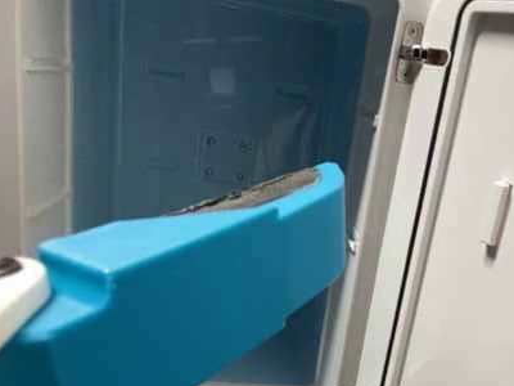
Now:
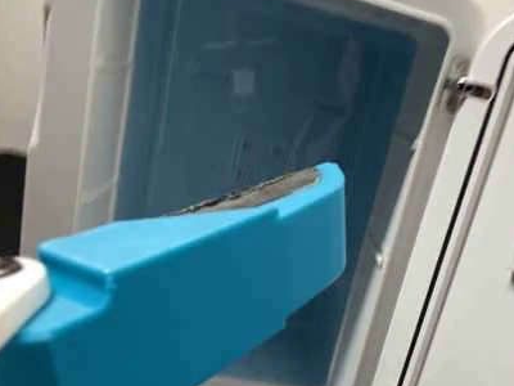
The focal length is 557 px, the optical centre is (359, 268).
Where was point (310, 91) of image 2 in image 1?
[270, 78]
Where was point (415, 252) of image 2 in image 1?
[387, 235]
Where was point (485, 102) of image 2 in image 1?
[441, 68]
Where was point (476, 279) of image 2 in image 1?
[450, 257]
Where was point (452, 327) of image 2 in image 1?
[432, 309]
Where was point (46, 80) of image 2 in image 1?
out of view
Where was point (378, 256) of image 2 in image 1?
[351, 242]
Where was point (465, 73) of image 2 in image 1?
[419, 40]
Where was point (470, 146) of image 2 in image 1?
[432, 115]
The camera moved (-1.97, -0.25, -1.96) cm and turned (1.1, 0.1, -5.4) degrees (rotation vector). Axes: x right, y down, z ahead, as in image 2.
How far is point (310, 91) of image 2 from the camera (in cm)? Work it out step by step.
Match in image 1: (270, 78)
Lens distortion: small
With the camera's turn undone = (270, 78) rotated by (-1.1, -0.1, 5.4) degrees = (287, 82)
Parallax in x = 287 - 310 = -23 px
Pixels from centre = 287 - 359 = -72 px
Depth = (focal length * move right - pixels from centre * move ahead) / parallax = (557 * (-1.97) - (-72) * (-1.96)) / (-23) = (-1097.29 - 141.12) / (-23) = -1238.41 / (-23) = 53.8 cm
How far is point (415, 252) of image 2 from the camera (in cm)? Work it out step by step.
Match in image 1: (387, 235)
Lens distortion: small
With the camera's turn undone = (387, 235) rotated by (-1.1, -0.1, 5.4) degrees = (388, 248)
Parallax in x = 388 - 415 = -27 px
Pixels from centre = 388 - 359 = 29 px
Depth = (focal length * move right - pixels from centre * move ahead) / parallax = (557 * (-1.97) - 29 * (-1.96)) / (-27) = (-1097.29 - (-56.84)) / (-27) = -1040.45 / (-27) = 38.5 cm
